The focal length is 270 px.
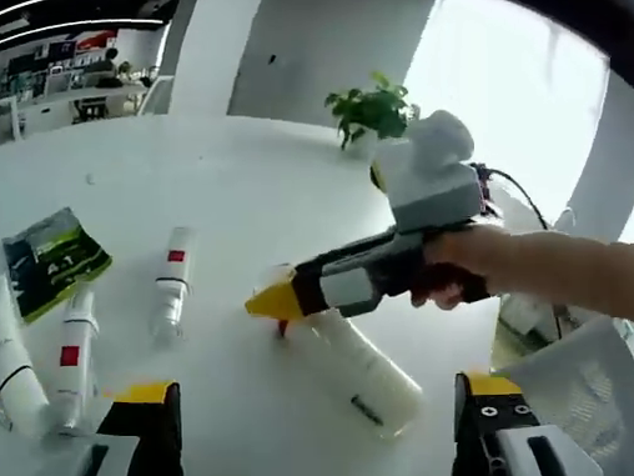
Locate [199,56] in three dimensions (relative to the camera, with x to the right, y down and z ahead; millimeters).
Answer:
(-1161, -1832, 1984)

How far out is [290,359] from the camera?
0.194 m

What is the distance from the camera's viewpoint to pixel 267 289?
0.179 meters

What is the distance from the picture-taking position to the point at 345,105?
88.5 centimetres

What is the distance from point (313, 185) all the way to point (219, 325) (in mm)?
395

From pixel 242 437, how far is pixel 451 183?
0.209 meters

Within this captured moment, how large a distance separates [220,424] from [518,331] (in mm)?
2335

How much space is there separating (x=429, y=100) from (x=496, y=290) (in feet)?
8.071

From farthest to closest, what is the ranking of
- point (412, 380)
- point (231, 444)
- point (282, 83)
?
point (282, 83) > point (412, 380) > point (231, 444)

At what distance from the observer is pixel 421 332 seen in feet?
0.865

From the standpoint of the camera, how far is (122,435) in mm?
47

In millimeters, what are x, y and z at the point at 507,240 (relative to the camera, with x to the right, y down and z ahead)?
(129, -1, 145)

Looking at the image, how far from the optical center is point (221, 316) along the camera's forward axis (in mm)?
207

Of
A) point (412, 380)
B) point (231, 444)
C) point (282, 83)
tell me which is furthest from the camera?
point (282, 83)

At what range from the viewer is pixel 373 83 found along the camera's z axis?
89.14 inches

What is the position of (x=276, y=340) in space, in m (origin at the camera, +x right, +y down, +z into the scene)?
(-0.034, 0.084, 0.206)

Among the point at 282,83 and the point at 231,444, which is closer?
the point at 231,444

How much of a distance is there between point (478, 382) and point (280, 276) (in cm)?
15.4

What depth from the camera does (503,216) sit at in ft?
5.833

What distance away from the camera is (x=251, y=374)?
172 mm

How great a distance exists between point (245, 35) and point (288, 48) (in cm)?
62.9

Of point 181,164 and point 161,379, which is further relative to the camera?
point 181,164
